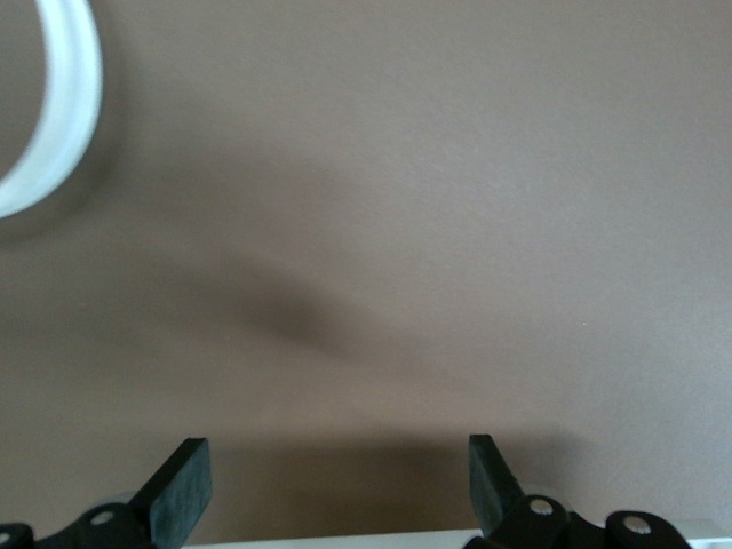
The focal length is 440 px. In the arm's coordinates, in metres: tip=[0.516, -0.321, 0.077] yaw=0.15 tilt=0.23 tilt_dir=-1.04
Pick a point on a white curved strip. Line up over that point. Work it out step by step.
White curved strip: pixel (72, 97)
Where the gripper would land: (337, 346)
Error right in the picture ~ -0.106 m
Error up in the picture ~ 0.128 m
Picture right, in the arm's axes = (cos(yaw), sin(yaw)) = (cos(0.15), sin(0.15)) = (0.989, 0.149)
Picture up, in the arm's axes = (-sin(yaw), cos(yaw)) = (-0.149, 0.989)
Move = error right * picture right + error up * picture up = -0.106 * (0.989, 0.149) + 0.128 * (-0.149, 0.989) = (-0.124, 0.111) m
Goal = tip + move = (0.516, -0.321) + (-0.124, 0.111) = (0.392, -0.210) m
Distance to move = sqrt((-0.124)**2 + 0.111**2) = 0.166 m
Lined up before the move (within 0.02 m)? 0.166 >= 0.02, so no
